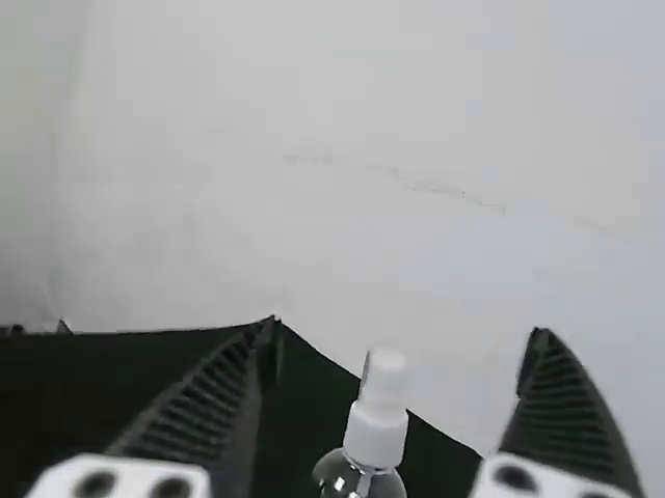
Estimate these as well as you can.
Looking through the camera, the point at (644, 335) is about 390 mm away.
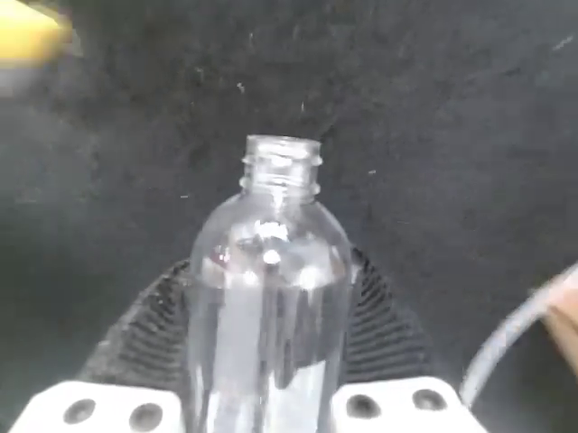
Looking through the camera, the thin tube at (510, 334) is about 145 mm away.
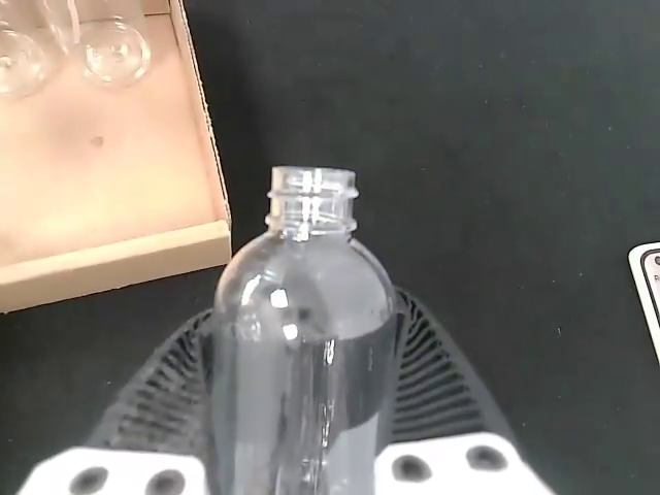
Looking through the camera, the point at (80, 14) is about 222 mm away.
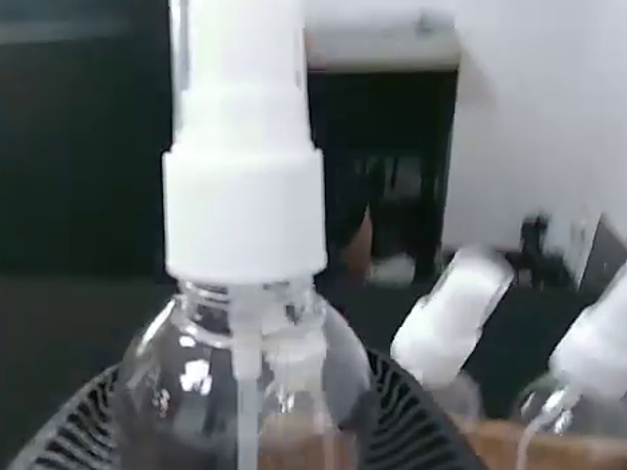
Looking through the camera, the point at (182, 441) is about 92 mm away.
